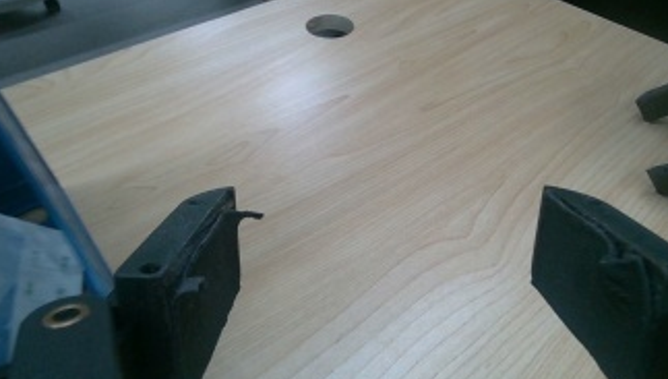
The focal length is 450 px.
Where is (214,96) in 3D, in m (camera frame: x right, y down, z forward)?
(-0.101, -0.078, 0.379)

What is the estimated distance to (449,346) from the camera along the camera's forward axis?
0.23m

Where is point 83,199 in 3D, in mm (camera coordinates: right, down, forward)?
(-167, 7, 301)

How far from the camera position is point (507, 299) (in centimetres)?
25.3

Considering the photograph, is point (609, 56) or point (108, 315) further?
point (609, 56)

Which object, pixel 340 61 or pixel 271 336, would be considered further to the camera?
pixel 340 61

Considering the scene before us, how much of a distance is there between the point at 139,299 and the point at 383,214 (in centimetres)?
23.6

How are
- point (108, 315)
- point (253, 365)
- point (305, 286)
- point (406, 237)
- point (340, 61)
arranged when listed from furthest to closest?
point (340, 61), point (406, 237), point (305, 286), point (253, 365), point (108, 315)

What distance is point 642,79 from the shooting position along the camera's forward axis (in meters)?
0.40

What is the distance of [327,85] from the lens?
390mm

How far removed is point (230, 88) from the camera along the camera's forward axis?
38.6cm

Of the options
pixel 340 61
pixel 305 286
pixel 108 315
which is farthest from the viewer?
pixel 340 61

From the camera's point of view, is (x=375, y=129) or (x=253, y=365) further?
(x=375, y=129)

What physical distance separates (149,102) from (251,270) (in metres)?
0.19

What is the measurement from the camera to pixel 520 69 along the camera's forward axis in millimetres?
411

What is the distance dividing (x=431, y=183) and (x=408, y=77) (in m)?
0.13

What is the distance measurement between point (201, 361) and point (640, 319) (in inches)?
2.83

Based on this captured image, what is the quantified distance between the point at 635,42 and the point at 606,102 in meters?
0.12

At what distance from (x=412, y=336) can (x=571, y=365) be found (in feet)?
0.27

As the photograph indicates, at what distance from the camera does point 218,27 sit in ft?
1.49

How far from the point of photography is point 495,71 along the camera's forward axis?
16.10 inches

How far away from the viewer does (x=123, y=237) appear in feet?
0.92

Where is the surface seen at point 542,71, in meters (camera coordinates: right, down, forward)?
(0.193, -0.109, 0.410)
